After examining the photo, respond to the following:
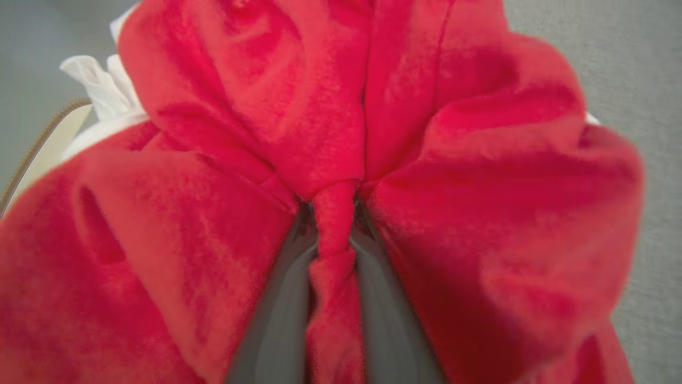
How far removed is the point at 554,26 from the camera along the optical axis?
0.455ft

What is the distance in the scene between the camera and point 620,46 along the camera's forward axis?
0.132 metres

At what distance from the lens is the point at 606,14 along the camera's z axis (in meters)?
0.141

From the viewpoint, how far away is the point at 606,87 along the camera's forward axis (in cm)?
12.3

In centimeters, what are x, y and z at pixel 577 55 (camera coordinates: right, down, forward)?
(12.4, -6.8, 13.1)

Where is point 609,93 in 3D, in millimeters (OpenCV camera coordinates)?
(133, -45, 122)

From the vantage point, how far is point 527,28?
0.455 ft

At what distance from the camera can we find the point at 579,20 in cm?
14.0

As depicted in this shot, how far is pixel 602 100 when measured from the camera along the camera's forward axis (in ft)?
0.397

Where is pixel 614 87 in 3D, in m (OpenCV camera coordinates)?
(0.137, -0.049, 0.123)

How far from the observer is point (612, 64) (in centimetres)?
12.8

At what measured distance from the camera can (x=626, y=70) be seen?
0.413 feet
